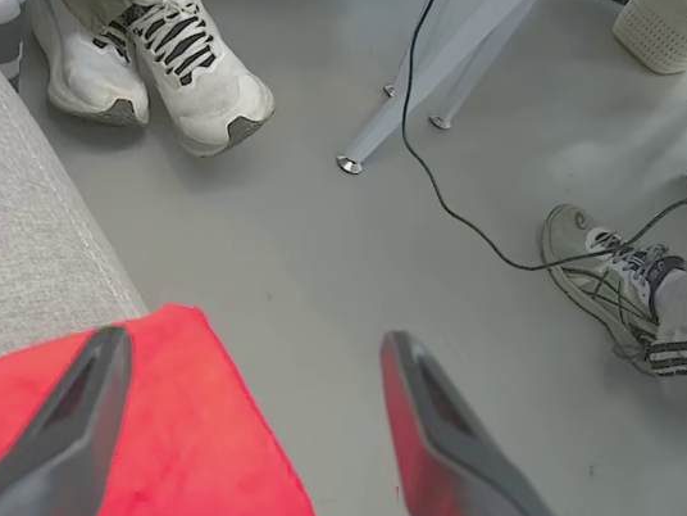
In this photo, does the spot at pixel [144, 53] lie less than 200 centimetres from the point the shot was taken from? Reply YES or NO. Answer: YES
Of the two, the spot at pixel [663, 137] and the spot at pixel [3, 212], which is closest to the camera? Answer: the spot at pixel [3, 212]
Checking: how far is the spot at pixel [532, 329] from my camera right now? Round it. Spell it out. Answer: ninety-one centimetres
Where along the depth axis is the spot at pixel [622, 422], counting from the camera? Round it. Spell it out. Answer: eighty-eight centimetres
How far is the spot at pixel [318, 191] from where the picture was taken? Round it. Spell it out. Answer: eighty-seven centimetres
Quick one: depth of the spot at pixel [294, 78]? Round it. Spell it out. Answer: ninety-nine centimetres
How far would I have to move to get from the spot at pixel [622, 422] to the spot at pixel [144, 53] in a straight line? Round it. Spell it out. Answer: seventy-five centimetres
